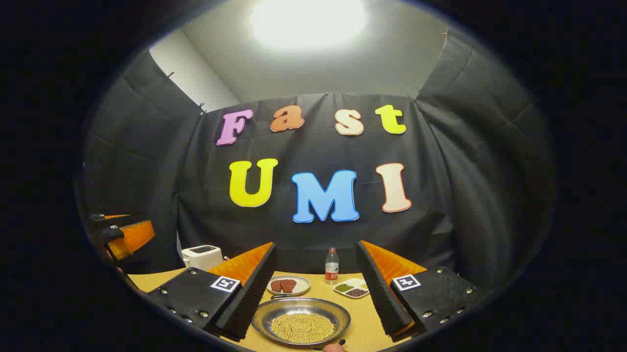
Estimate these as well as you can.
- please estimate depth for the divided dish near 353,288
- Relative to the camera, the divided dish near 353,288 sits at a depth of 0.488 m.
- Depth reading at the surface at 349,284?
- As far as I can tell, the surface at 349,284 is 0.528 m from the camera.
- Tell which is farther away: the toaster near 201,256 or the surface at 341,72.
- Out of the toaster near 201,256 and the surface at 341,72, the one further from the camera is the surface at 341,72.
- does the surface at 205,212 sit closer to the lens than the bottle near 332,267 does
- No.
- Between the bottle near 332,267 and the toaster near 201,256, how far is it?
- Taking depth into account, the toaster near 201,256 and the bottle near 332,267 are 0.573 m apart.
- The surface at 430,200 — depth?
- Looking through the camera, the surface at 430,200 is about 0.684 m away.
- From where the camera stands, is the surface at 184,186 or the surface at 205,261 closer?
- Depth-wise, of the surface at 184,186 and the surface at 205,261, the nearer is the surface at 205,261.
